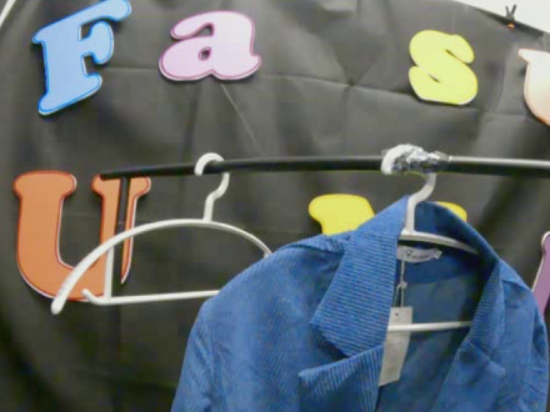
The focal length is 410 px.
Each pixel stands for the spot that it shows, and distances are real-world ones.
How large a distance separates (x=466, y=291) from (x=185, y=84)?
712mm

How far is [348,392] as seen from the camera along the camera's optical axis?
27.3 cm

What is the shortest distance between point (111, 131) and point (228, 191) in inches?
11.41

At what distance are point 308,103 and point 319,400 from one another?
68.6cm

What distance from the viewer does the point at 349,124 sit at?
812 mm

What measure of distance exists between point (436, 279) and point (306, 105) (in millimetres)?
568

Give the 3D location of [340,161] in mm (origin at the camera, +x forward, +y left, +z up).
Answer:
(381, -63, 50)

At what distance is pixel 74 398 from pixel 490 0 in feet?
5.19

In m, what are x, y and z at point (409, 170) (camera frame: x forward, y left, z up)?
(0.349, -0.122, 0.039)

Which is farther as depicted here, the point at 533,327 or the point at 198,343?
the point at 533,327

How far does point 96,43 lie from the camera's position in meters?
0.80

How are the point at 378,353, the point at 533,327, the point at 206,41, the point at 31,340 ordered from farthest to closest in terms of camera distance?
the point at 206,41 → the point at 31,340 → the point at 533,327 → the point at 378,353

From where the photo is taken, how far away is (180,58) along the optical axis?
0.81 meters

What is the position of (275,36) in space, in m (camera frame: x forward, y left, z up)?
(0.839, 0.003, 0.442)

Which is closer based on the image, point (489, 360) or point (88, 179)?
point (489, 360)

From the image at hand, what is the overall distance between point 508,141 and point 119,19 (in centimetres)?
96.8

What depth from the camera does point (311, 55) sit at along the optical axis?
0.83 metres

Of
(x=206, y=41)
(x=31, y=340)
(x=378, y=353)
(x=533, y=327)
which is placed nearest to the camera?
(x=378, y=353)

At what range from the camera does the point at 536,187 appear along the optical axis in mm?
788

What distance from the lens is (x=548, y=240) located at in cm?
75.4

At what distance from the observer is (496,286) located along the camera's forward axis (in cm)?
32.4

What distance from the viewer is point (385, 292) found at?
294 mm

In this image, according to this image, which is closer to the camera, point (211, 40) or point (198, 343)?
point (198, 343)
